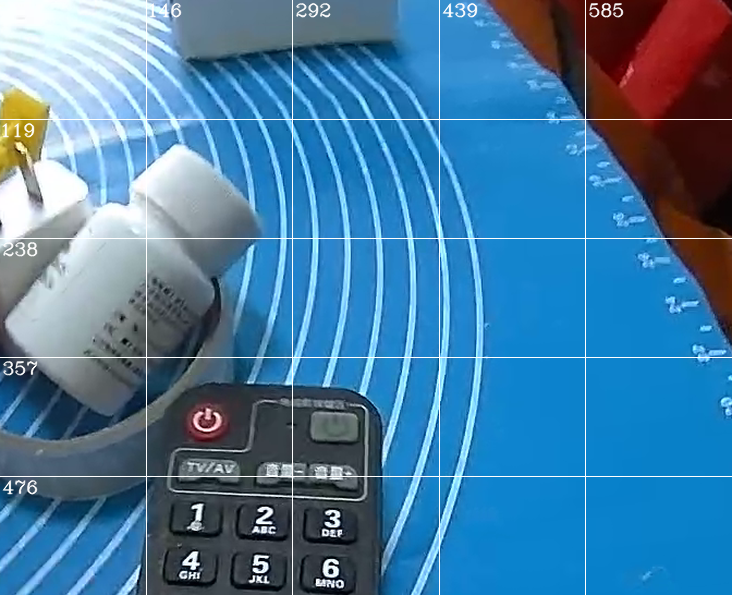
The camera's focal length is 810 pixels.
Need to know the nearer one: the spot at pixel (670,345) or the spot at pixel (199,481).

The spot at pixel (199,481).

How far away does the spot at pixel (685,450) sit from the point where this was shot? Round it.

21 cm.

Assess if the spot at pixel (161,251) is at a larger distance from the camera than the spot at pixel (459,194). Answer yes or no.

No.

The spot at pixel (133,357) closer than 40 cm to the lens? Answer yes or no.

Yes.

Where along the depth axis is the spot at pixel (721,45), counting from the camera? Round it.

69 cm.

